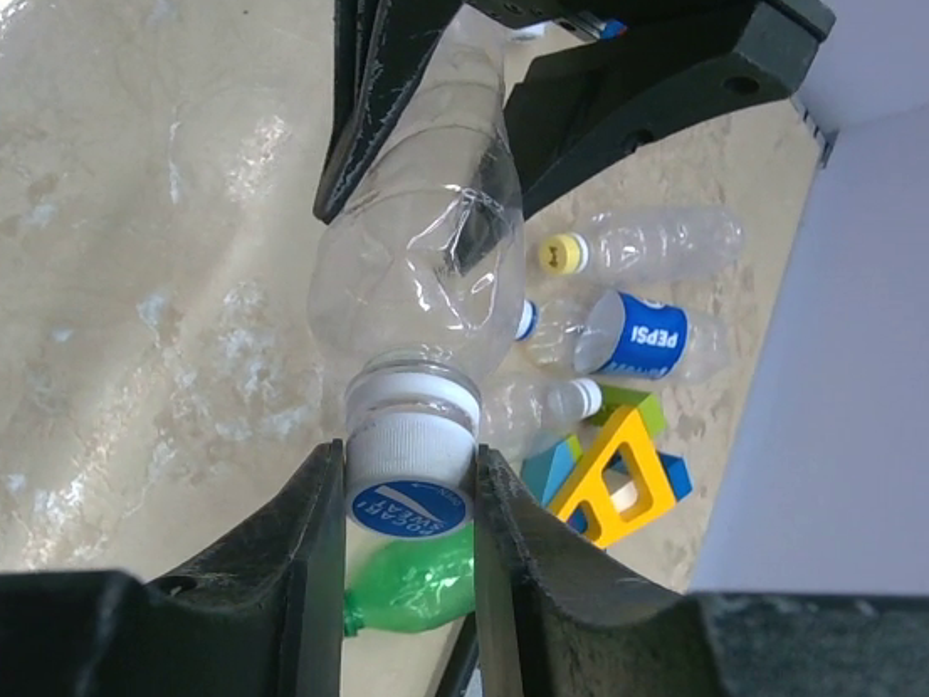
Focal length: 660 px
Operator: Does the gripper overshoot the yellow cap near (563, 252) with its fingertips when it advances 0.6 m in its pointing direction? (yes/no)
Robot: yes
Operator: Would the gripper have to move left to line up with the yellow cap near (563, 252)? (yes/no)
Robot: no
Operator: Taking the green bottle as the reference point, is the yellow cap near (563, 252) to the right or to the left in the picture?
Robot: right
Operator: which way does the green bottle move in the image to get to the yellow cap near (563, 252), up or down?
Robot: up
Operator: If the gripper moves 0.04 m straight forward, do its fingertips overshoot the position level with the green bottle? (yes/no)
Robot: no
